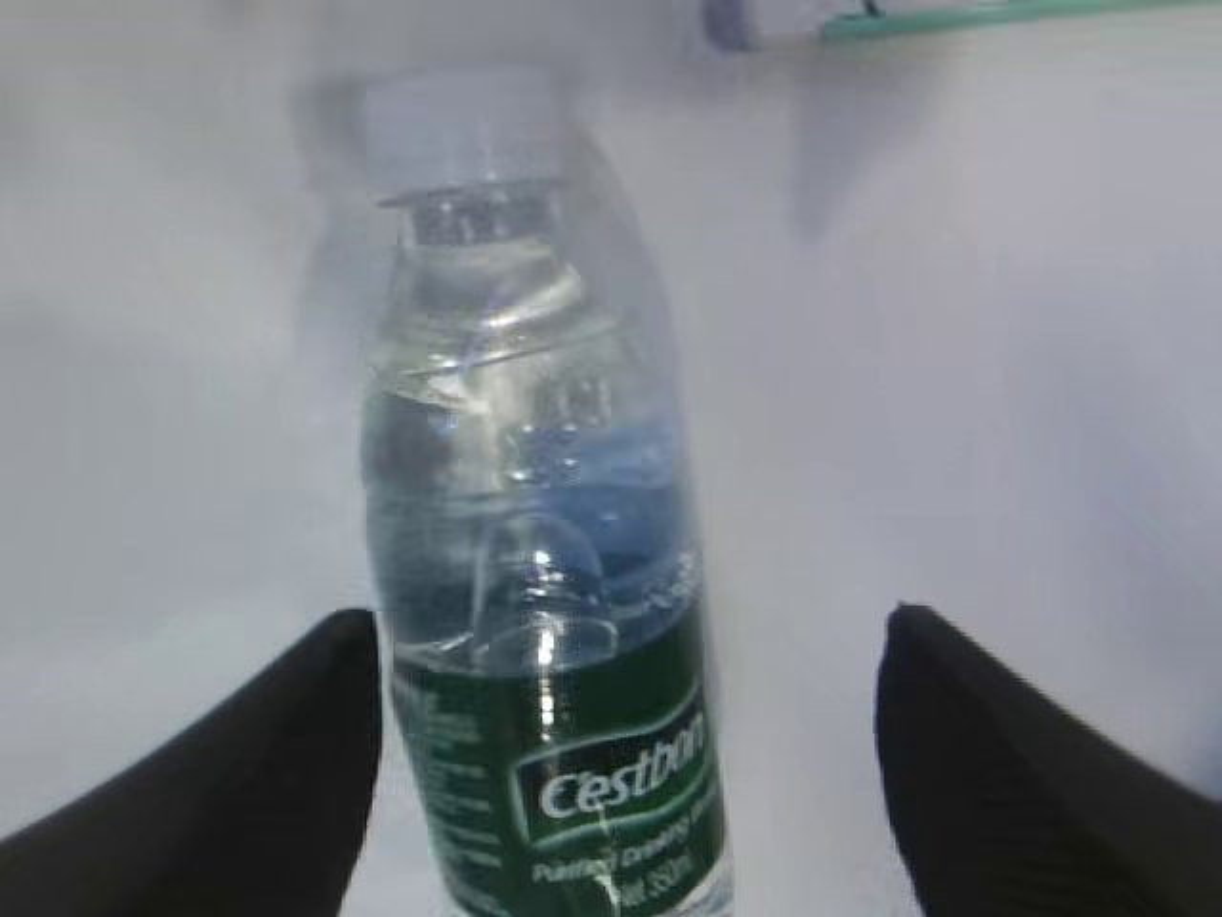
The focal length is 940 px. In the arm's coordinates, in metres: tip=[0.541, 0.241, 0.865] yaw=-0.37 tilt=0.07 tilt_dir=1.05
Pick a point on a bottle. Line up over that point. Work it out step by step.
Bottle: at (537, 554)
Where the gripper would land: (625, 539)
Error right in the image ~ -0.015 m
Error up in the image ~ 0.000 m
Image right, in the arm's axes = (cos(yaw), sin(yaw)) = (cos(-0.37), sin(-0.37)) = (0.932, -0.362)
Image up, in the arm's axes = (-sin(yaw), cos(yaw)) = (0.362, 0.932)
Move = error right * image right + error up * image up = -0.015 * (0.932, -0.362) + 0.000 * (0.362, 0.932) = (-0.014, 0.005) m
Goal = tip + move = (0.541, 0.241) + (-0.014, 0.005) = (0.527, 0.246) m
Distance to move = sqrt((-0.014)**2 + 0.005**2) = 0.015 m
Lined up before moving (within 0.02 m)? 0.015 < 0.02, so yes
